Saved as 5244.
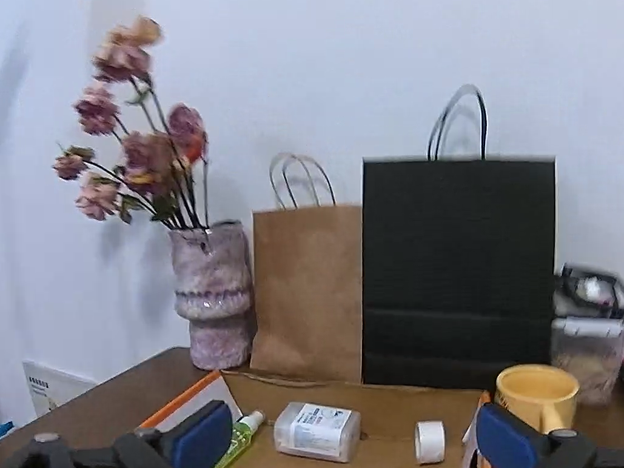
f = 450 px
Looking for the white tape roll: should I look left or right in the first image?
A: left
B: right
B
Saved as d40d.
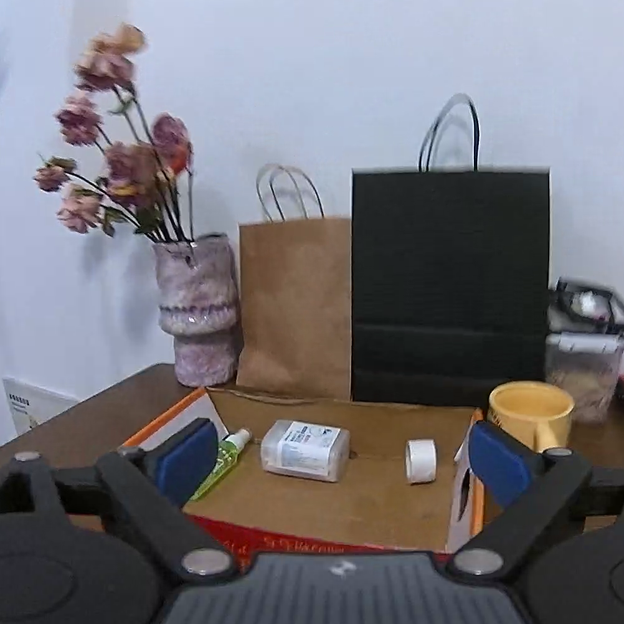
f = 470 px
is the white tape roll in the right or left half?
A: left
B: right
B
